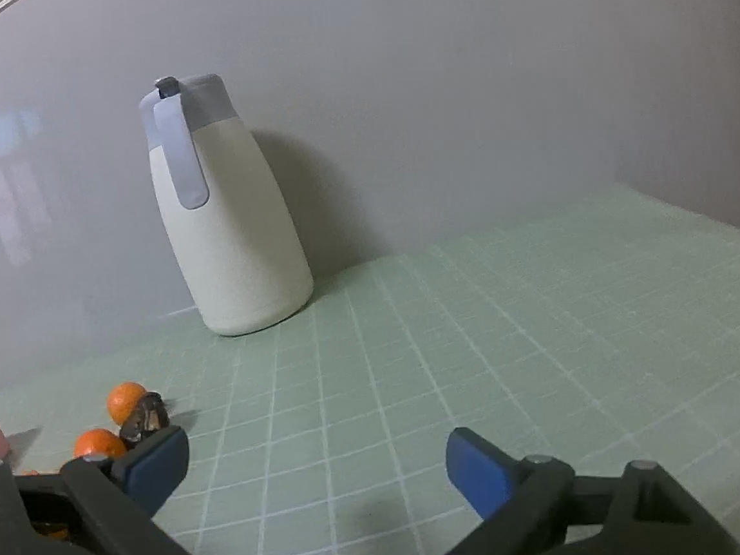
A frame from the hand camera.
Q: Suppose the photo is turned upside down. Does the white thermos jug end up nearer the top than the small orange near (121, 401)?
A: no
Q: Turn the image a quarter turn anticlockwise: which of the small orange near (121, 401) or the white thermos jug is then nearer the right-hand edge?
A: the small orange
